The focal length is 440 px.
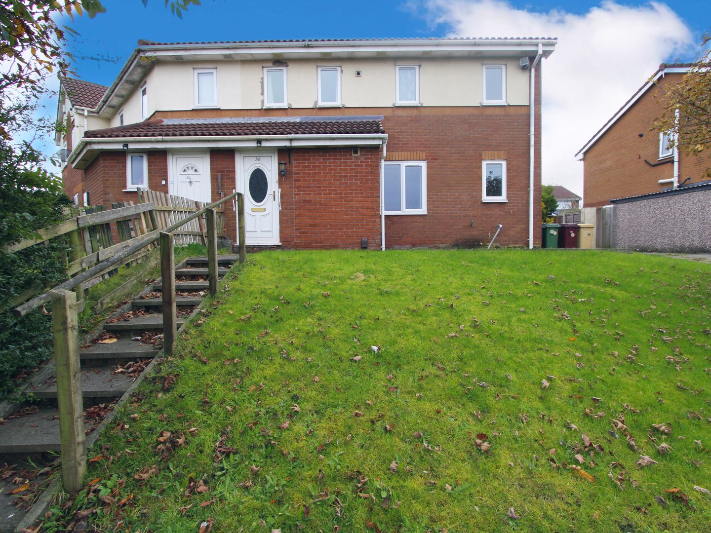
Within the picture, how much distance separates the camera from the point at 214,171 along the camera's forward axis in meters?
12.6

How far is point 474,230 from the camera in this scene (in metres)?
14.1

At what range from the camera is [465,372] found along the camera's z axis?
4.50 meters

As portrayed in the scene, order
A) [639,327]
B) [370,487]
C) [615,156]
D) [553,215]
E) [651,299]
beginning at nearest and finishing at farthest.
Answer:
[370,487] → [639,327] → [651,299] → [615,156] → [553,215]

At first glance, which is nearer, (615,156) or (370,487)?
(370,487)

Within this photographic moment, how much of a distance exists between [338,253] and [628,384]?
20.6ft

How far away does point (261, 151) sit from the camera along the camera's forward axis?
40.6ft

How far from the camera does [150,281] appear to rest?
6.89 metres

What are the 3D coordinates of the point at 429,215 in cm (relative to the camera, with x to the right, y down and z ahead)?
(238, -163, 1406)

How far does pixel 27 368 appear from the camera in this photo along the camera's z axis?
4398 millimetres

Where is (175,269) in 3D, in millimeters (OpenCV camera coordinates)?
(-3036, 54, 7403)

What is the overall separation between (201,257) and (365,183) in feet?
18.0

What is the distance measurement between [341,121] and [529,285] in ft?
28.6

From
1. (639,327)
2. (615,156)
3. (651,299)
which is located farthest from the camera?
(615,156)

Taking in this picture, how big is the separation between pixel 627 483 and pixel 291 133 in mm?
10837

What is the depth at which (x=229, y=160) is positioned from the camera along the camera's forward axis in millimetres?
12483

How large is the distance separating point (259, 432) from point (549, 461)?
7.68 feet

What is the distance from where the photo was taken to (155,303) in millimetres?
5966

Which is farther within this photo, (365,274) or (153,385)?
(365,274)

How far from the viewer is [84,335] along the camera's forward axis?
5.06 metres

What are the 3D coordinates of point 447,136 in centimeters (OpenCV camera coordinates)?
(301, -424, 1423)

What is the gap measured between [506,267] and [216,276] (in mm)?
5452
